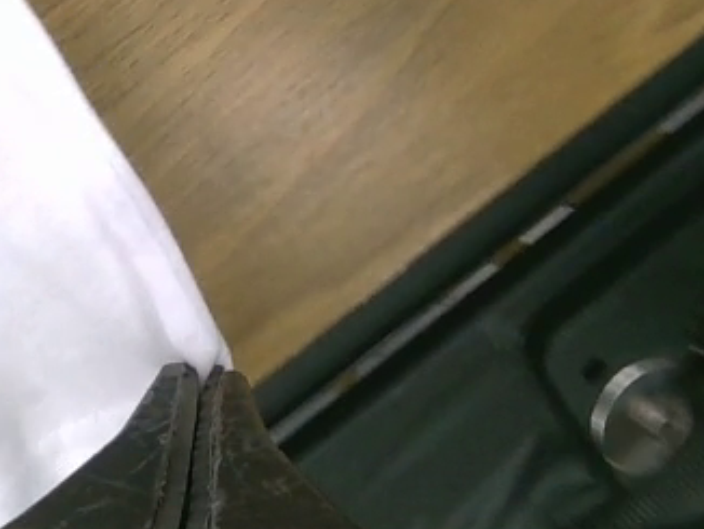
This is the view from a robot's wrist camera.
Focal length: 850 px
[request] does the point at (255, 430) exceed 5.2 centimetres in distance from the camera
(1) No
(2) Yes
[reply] 2
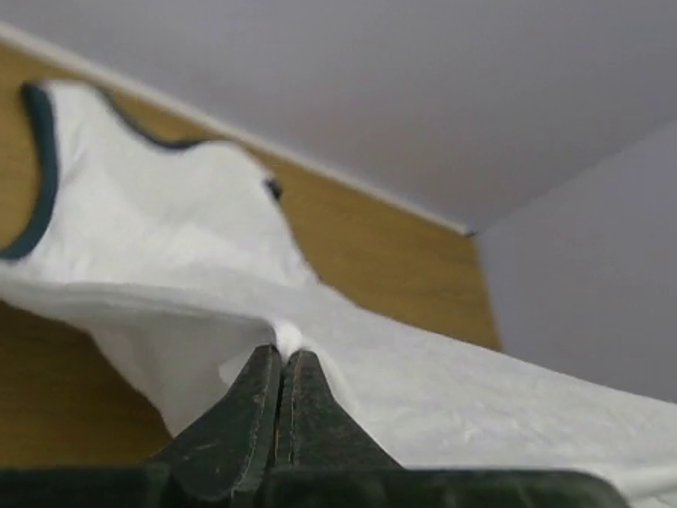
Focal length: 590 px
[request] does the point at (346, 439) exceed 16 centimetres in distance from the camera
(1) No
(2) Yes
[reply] 1
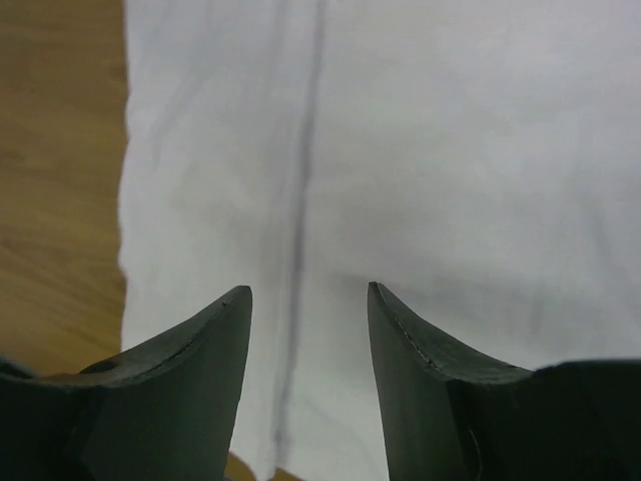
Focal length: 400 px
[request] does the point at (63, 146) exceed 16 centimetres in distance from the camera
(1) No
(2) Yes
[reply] 2
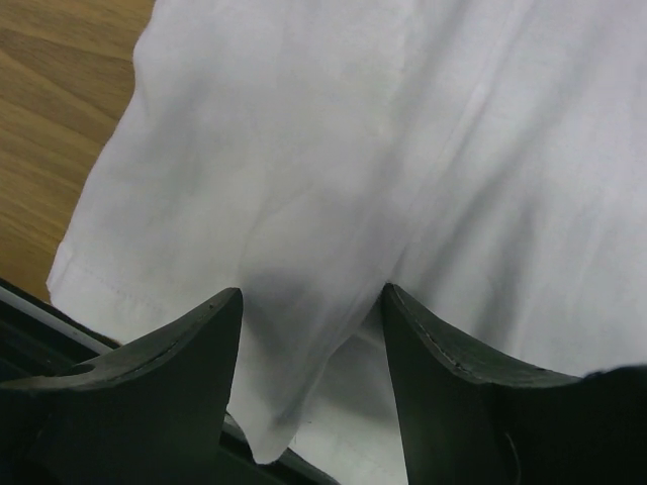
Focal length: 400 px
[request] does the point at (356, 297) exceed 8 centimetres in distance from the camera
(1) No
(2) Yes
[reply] 2
